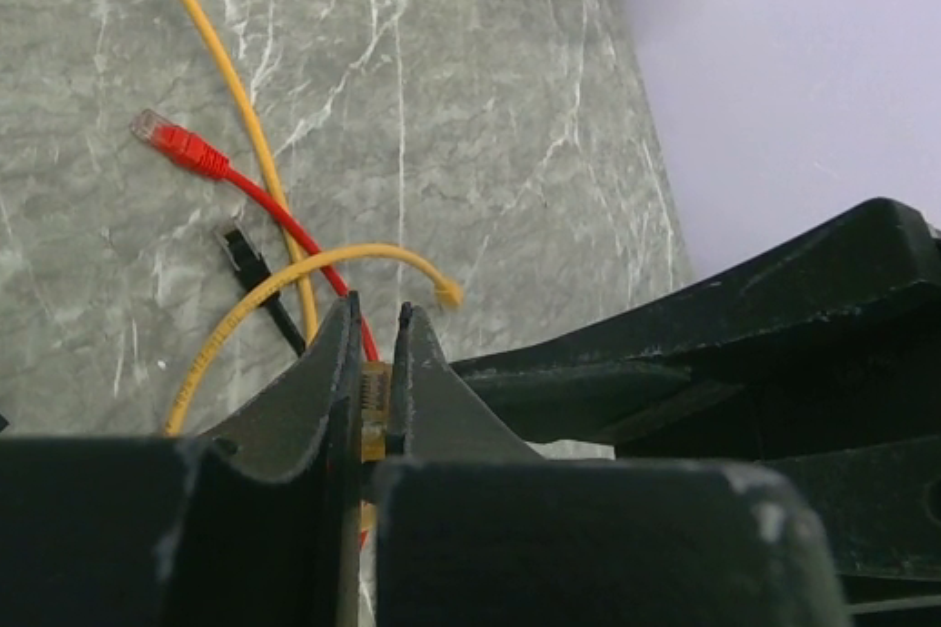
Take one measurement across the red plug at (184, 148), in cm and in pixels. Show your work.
Actual size ≈ 4.5 cm
Edge pixels: (133, 120), (227, 172)
Size in the image = √((227 - 133)² + (172 - 120)²) = 107 px
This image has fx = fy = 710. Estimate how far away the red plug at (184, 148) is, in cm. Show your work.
Depth = focal length · actual size / size in the image = 710 · 4.5 / 107 = 29.9 cm
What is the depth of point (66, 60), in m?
0.285
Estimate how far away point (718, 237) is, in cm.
74.7
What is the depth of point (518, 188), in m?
0.519
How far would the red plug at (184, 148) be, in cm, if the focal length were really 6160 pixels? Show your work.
Depth = focal length · actual size / size in the image = 6160 · 4.5 / 107 = 259.1 cm
